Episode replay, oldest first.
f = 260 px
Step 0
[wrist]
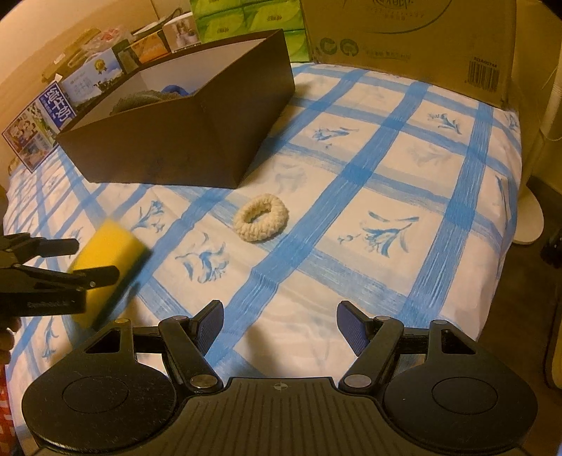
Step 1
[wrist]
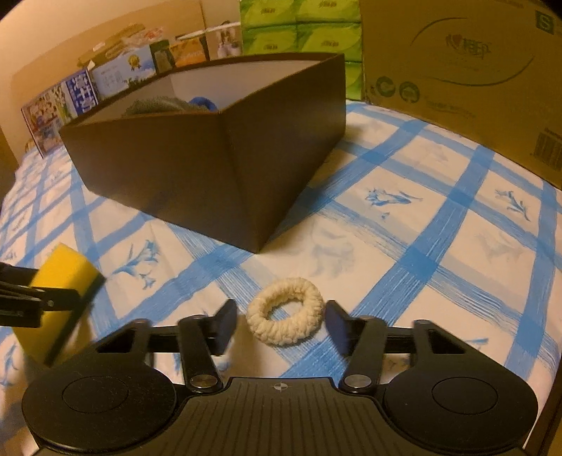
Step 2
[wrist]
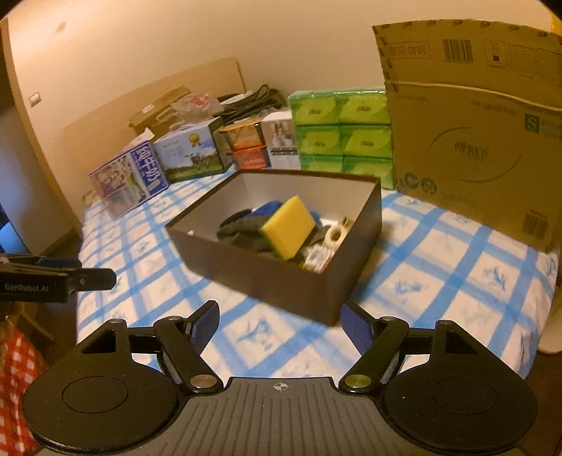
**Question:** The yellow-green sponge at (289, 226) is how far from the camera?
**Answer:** About 461 millimetres

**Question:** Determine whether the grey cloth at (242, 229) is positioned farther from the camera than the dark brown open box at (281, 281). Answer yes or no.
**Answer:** Yes

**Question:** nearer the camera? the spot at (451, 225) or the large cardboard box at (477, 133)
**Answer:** The large cardboard box at (477, 133)

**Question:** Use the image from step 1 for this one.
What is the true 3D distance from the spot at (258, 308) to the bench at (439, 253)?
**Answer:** About 149 millimetres

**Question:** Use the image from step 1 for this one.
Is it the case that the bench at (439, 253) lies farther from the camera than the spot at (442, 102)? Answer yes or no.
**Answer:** No

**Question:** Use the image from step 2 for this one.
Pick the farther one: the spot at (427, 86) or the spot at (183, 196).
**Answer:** The spot at (183, 196)

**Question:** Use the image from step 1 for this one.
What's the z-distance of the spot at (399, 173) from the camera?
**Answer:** About 261 millimetres

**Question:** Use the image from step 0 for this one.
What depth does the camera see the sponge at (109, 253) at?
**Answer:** About 224 millimetres

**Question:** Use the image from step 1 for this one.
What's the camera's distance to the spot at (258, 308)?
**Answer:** About 160 millimetres

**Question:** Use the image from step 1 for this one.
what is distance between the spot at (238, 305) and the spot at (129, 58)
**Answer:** About 873 millimetres

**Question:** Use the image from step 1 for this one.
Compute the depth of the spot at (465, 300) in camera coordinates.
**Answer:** About 154 millimetres

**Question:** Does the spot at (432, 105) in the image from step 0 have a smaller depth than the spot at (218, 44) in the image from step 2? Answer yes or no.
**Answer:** Yes

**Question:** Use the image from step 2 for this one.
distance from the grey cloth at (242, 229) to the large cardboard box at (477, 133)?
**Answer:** About 462 millimetres

